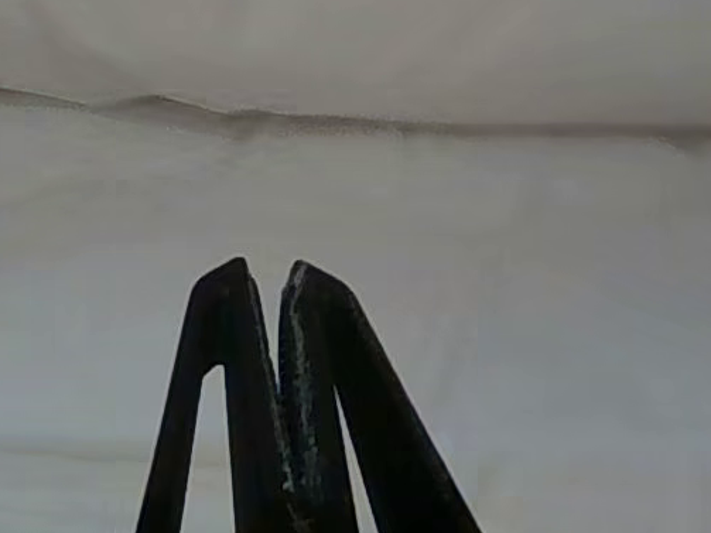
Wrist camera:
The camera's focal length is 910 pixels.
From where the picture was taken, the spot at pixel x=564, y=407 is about 47.1 centimeters away.
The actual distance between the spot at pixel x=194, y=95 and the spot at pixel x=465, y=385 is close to 23.9 centimeters.
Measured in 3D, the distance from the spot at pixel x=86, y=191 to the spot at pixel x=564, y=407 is 29.4 centimeters.
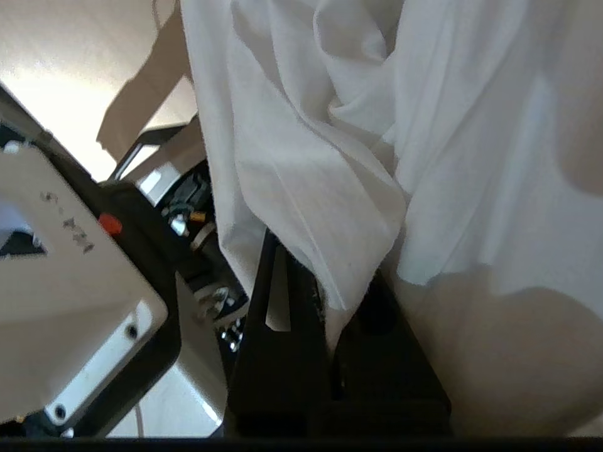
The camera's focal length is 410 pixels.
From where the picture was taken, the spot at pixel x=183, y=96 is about 95.7 centimeters away.
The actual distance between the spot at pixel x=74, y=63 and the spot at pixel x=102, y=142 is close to 24.4 centimeters.
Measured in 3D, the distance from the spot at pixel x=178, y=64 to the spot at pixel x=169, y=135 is 31.5 centimeters.
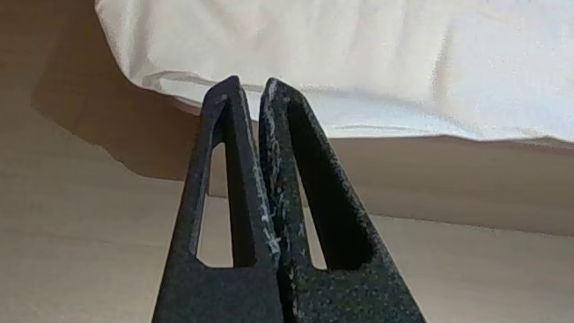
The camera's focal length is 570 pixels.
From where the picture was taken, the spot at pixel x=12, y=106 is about 118.6 centimeters away.
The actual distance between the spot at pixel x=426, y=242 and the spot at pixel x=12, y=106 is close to 90.1 centimeters.
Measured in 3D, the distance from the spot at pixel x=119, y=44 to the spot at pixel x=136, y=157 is 37.0 centimeters.
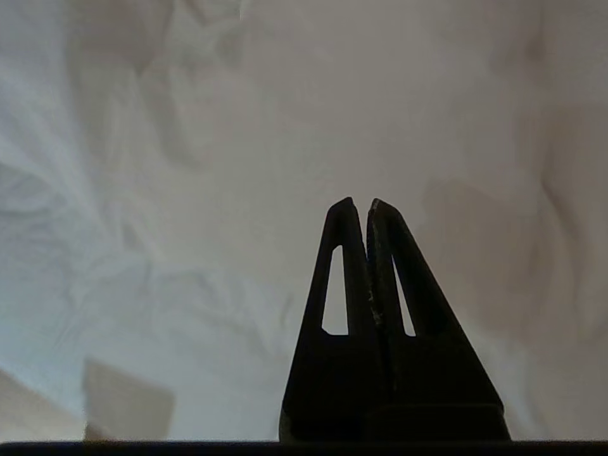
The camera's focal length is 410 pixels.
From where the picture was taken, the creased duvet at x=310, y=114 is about 22.4 centimeters away.
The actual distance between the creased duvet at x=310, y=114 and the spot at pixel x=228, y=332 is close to 27.3 centimeters.
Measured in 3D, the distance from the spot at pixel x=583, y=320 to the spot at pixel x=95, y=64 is 41.5 centimeters.
